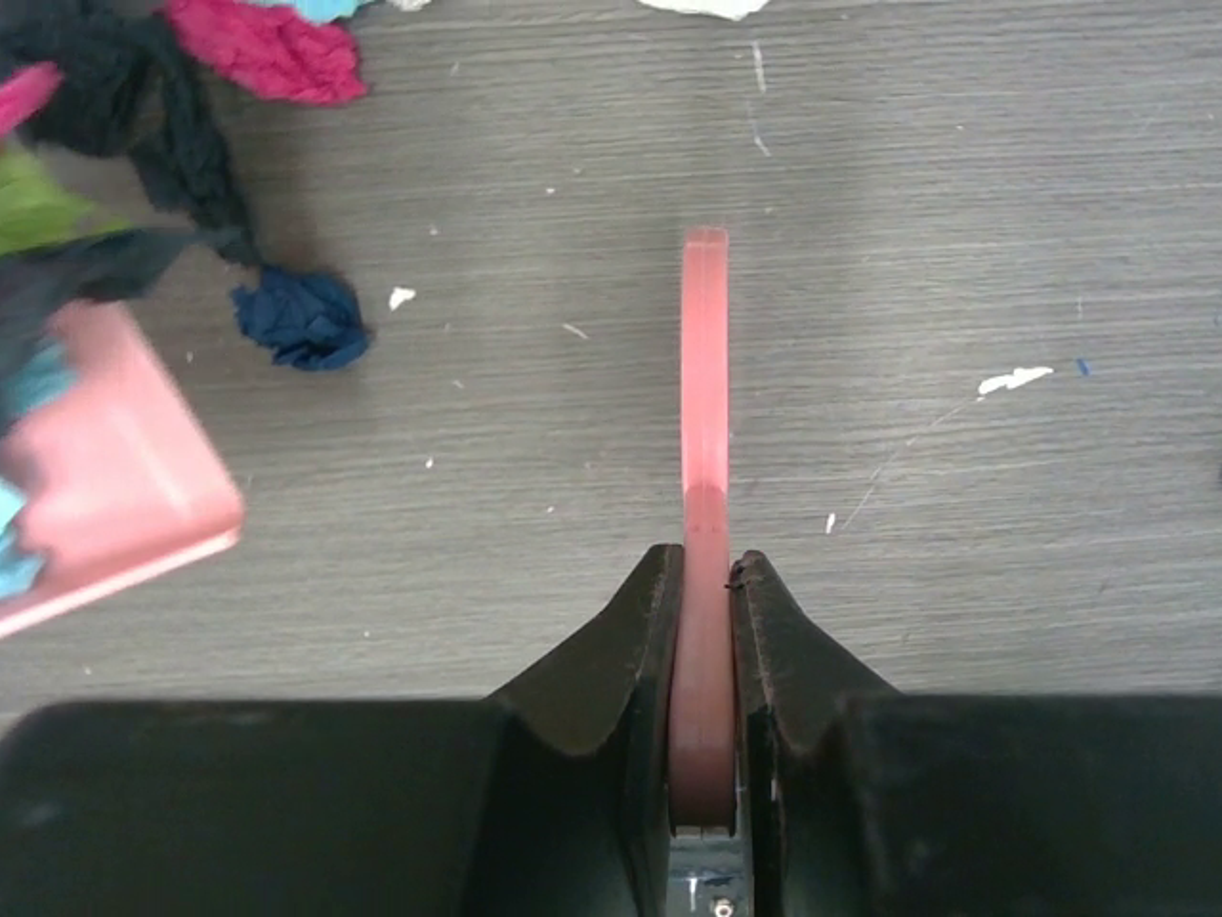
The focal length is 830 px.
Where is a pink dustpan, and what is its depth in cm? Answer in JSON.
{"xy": [107, 457], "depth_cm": 21.3}
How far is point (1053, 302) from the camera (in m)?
0.31
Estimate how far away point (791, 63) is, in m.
0.29
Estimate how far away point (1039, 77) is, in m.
0.29
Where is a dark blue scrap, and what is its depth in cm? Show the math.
Location: (298, 316)
Edge pixels: (293, 368), (307, 274)
Span in the image = √((307 - 293)² + (368 - 274)²) = 95 px
True span ≈ 3.4 cm
Depth = focal length × true span / span in the image = 830 × 3.4 / 95 = 29.7 cm
